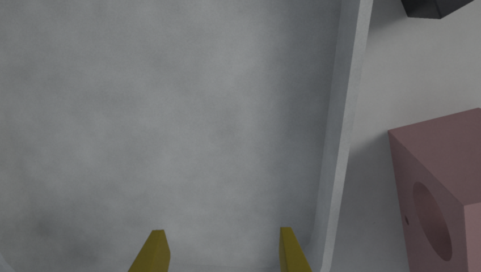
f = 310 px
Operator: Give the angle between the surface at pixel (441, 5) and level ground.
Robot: ~1°.
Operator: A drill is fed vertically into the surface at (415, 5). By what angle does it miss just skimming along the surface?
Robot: ~0°.
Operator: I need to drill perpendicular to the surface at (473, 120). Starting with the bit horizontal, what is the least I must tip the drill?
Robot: ~0°.
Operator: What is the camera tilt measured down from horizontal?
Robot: ~67°.
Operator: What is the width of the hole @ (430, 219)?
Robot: ~4.4 cm.
